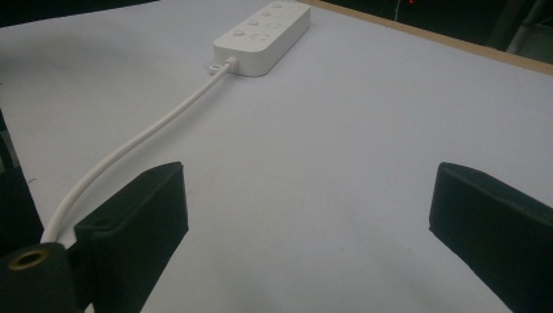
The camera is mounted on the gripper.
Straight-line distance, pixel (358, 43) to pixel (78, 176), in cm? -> Around 38.1 centimeters.
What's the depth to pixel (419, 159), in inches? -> Around 9.3 inches.
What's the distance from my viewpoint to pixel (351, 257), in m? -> Around 0.171 meters.
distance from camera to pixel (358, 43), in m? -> Around 0.413 meters.
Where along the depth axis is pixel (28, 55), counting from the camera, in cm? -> Around 36.9 centimeters.
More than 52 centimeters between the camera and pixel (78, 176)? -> No.
